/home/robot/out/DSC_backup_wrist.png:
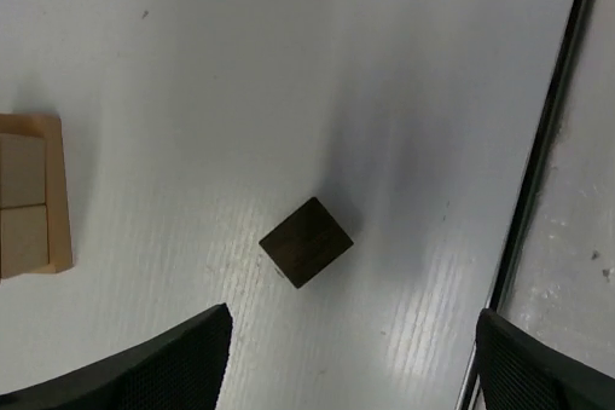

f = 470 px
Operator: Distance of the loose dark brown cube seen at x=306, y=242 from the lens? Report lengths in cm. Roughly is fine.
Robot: 22 cm
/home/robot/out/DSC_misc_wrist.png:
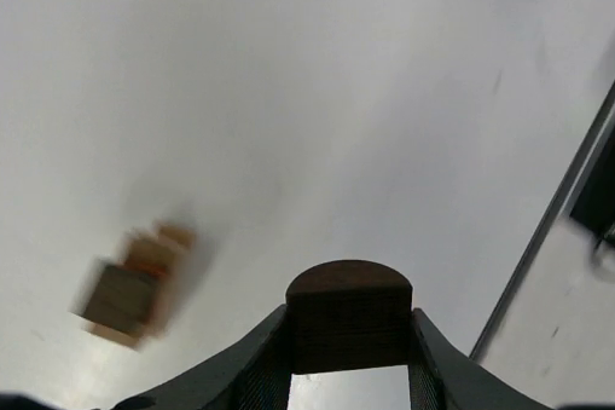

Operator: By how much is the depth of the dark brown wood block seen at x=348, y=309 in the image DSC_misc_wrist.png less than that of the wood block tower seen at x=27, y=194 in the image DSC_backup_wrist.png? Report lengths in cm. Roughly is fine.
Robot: 8 cm
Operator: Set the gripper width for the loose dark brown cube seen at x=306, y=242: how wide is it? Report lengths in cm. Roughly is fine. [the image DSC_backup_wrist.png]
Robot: 4 cm
